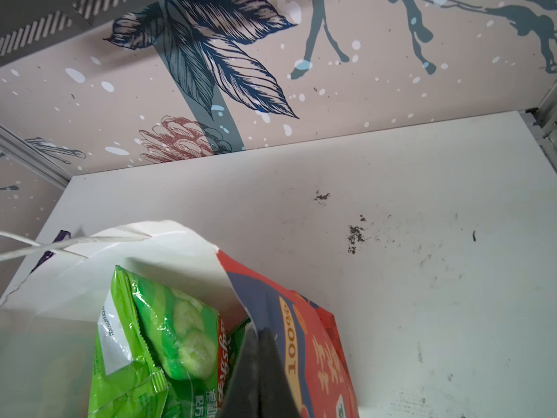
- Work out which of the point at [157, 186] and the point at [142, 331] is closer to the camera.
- The point at [142, 331]
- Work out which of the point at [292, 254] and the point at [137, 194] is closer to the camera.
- The point at [292, 254]
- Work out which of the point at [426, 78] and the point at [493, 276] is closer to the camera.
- The point at [493, 276]
